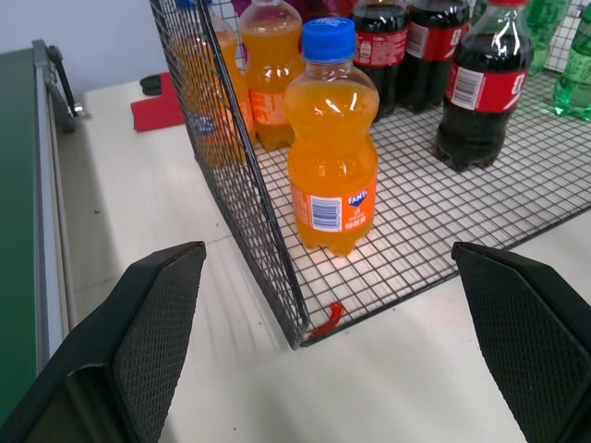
Depth comparison of the point at column 407, row 202 and the point at column 300, row 428: the farther is the point at column 407, row 202.
The photo places the point at column 452, row 172 at a depth of 0.352 metres.
The orange soda bottle seen at column 331, row 138 sits 0.219 metres from the camera.
Between the point at column 205, row 181 and the point at column 220, row 410, the one that lies farther from the camera is the point at column 205, row 181.
The range from the camera to the point at column 286, row 408 is 0.205 metres.
